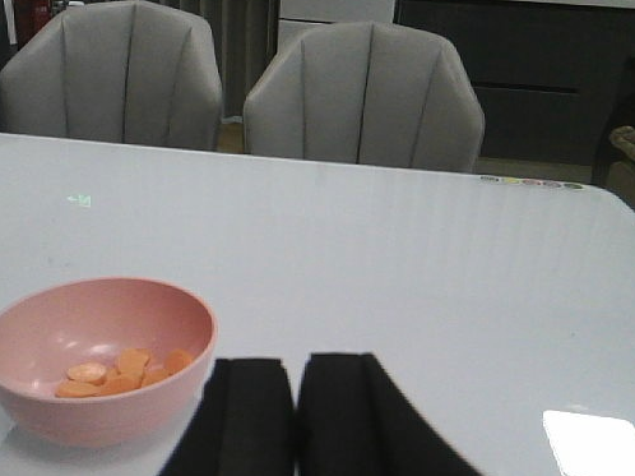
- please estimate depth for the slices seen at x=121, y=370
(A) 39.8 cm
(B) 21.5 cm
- (A)
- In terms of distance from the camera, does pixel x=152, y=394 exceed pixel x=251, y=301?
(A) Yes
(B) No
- (B)
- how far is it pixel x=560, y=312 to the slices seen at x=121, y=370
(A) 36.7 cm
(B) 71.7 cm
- (A)
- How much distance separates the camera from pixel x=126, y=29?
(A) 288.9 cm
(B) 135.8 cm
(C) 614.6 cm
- (B)
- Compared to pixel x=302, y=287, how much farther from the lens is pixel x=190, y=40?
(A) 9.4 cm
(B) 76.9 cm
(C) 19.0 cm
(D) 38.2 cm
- (B)
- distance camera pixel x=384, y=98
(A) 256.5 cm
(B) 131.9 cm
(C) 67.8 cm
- (B)
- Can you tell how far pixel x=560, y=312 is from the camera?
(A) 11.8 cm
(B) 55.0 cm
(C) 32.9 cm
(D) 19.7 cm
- (B)
